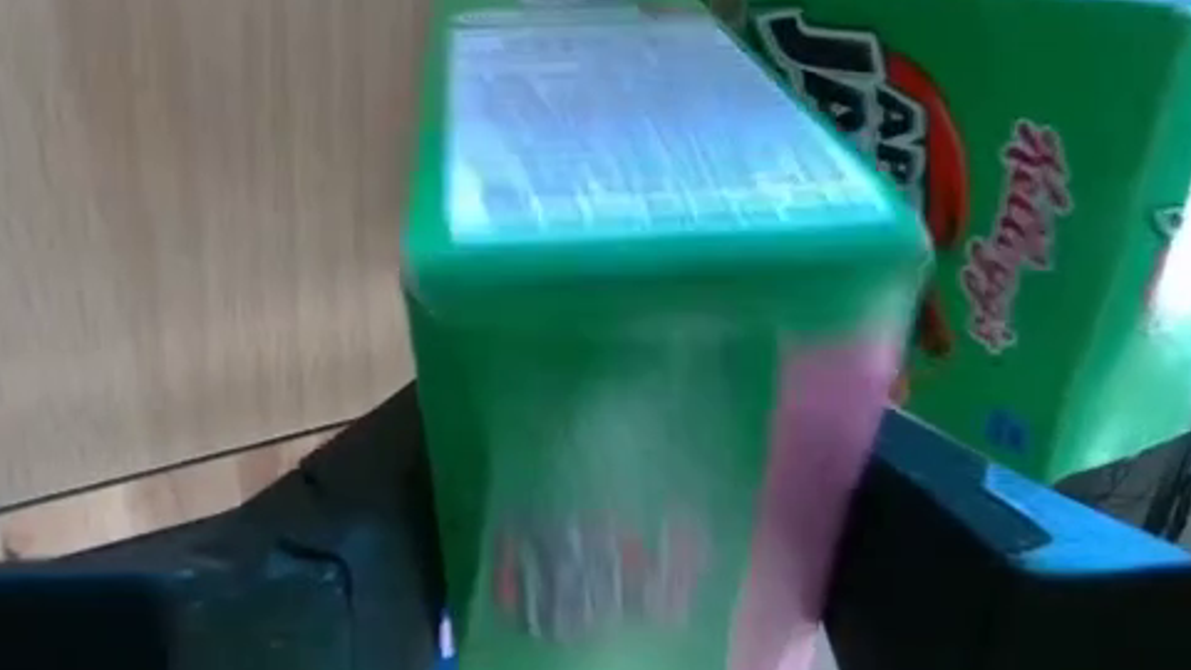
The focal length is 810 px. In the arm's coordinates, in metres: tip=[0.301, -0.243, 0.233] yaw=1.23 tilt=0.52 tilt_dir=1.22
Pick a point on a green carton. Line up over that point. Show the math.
Green carton: pixel (663, 313)
Going straight down, the gripper lands at: (397, 212)
Offset right in the picture ≈ -0.023 m, after correcting for the viewing angle (in raw pixels, the point is right of the landing spot)
Offset up in the picture ≈ 0.031 m, after correcting for the viewing angle (in raw pixels, the point is below the landing spot)
Picture right, in the arm's axes = (cos(yaw), sin(yaw)) = (cos(1.23), sin(1.23)) = (0.334, 0.942)
Picture up, in the arm's axes = (-sin(yaw), cos(yaw)) = (-0.942, 0.334)
Move = offset right · picture right + offset up · picture up = -0.023 · (0.334, 0.942) + 0.031 · (-0.942, 0.334) = (-0.037, -0.011) m
Target = tip + move = (0.301, -0.243) + (-0.037, -0.011) = (0.264, -0.254) m
Length of the move = √((-0.037)² + (-0.011)²) = 0.039 m
Already lined up (within 0.02 m)? 0.039 ≥ 0.02, so no
